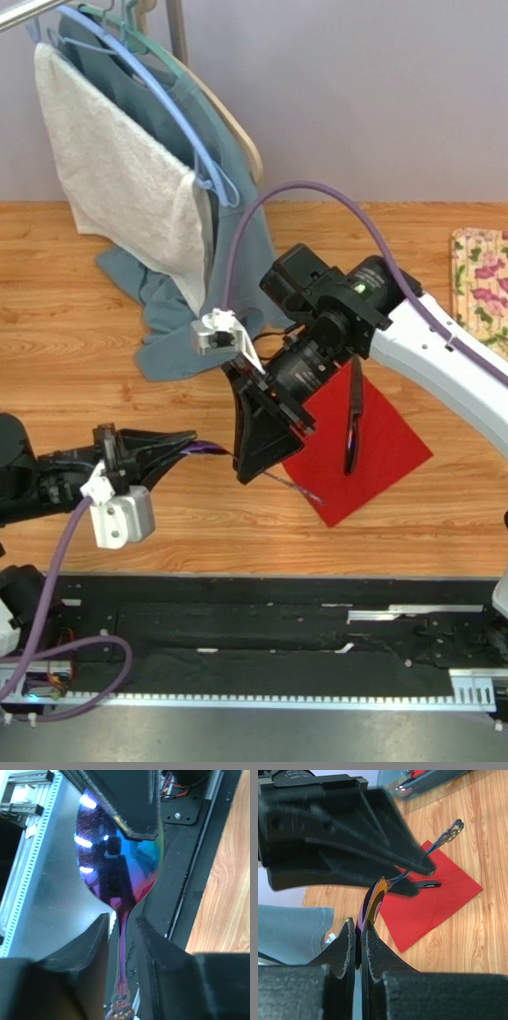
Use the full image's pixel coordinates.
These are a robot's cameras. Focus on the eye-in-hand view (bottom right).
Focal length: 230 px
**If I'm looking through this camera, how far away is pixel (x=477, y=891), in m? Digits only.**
0.430

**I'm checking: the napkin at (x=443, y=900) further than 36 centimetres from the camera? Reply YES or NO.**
YES

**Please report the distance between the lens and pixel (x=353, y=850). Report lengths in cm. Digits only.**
16.0

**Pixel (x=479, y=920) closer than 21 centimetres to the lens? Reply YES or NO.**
NO

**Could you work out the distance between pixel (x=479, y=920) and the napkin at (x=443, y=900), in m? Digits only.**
0.080

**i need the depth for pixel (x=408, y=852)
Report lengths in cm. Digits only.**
16.7

